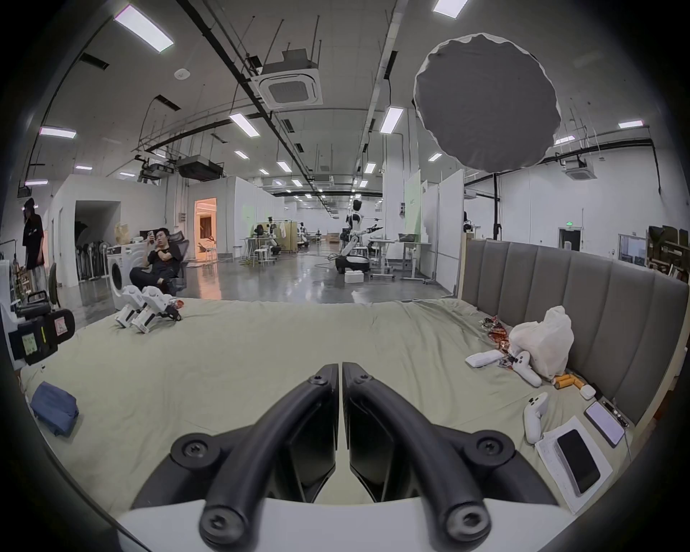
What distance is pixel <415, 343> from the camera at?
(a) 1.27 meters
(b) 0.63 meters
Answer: b
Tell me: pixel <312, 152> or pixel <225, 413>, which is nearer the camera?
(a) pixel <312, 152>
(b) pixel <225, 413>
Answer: b
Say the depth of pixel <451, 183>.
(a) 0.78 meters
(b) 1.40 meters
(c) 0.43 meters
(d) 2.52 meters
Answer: d
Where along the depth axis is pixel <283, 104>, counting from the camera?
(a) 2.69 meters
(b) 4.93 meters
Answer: a
